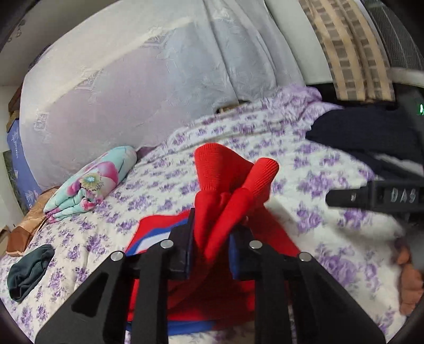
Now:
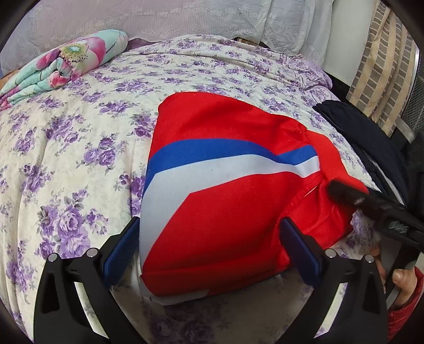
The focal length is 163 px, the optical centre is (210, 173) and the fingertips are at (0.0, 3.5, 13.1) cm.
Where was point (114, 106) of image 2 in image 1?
[125, 225]
